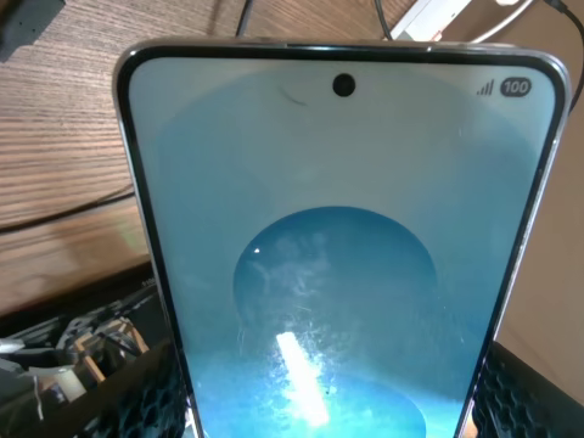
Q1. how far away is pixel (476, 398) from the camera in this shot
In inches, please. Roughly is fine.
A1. 3 inches

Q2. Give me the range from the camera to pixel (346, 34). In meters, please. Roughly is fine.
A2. 0.32 meters

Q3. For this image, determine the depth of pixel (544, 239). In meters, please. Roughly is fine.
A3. 0.68 meters

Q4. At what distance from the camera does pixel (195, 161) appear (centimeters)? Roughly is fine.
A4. 7 centimeters

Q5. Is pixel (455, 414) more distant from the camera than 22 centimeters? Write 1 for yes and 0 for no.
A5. 0

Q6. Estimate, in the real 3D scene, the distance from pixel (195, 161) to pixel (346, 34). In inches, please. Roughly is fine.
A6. 12 inches

